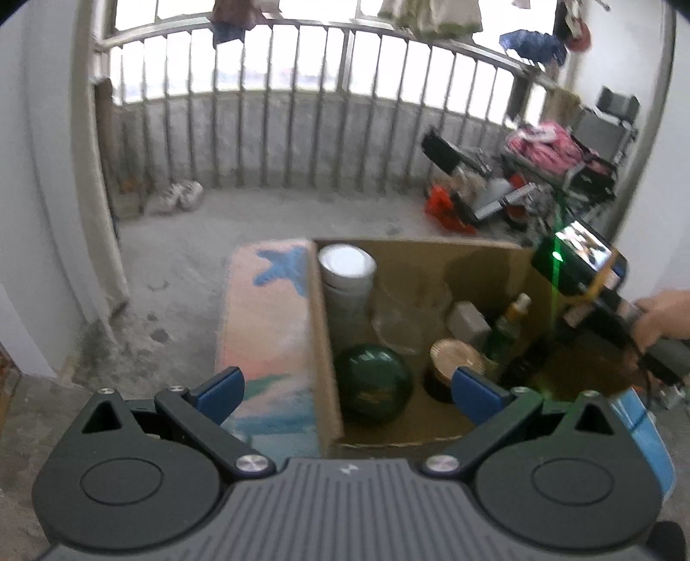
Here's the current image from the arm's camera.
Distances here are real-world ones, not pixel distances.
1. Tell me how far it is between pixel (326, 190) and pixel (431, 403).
approx 1756 mm
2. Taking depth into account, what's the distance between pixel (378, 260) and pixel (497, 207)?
Roughly 1035 mm.
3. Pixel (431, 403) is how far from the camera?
Close to 334 mm.
